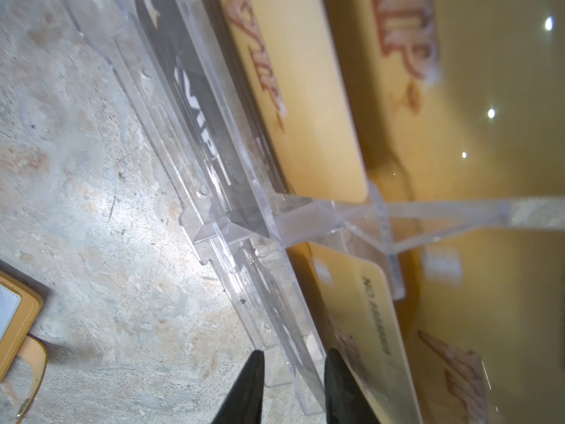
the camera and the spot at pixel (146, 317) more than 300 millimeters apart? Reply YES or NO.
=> NO
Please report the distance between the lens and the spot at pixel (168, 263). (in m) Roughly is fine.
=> 0.16
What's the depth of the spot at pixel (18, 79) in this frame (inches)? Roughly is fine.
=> 5
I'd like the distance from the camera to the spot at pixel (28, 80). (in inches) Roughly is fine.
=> 5
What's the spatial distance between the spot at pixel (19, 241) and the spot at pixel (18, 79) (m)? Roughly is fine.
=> 0.09
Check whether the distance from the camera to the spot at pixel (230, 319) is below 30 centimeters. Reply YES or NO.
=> YES
